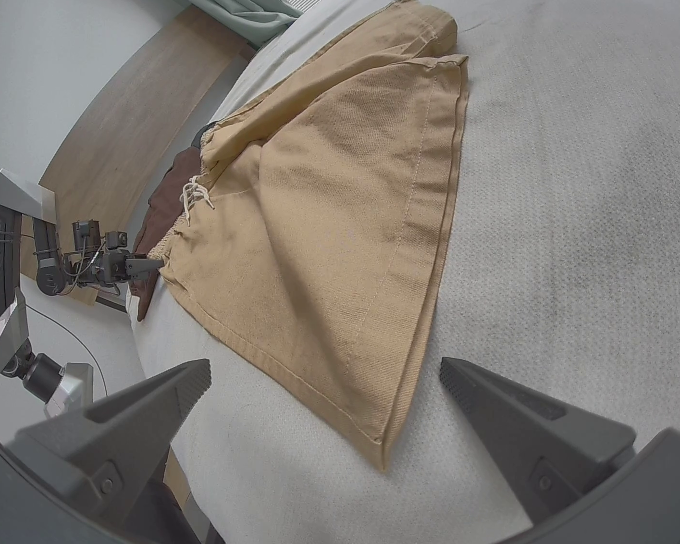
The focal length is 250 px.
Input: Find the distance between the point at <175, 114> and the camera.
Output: ~0.804m
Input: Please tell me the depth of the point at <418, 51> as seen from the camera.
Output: ~0.146m
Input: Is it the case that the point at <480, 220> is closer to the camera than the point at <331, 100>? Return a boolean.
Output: True
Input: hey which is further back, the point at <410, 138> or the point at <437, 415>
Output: The point at <410, 138>
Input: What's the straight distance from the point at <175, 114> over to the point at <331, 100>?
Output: ~1.100m
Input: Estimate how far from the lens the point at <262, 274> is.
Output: ~0.188m
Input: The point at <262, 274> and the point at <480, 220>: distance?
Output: ~0.151m
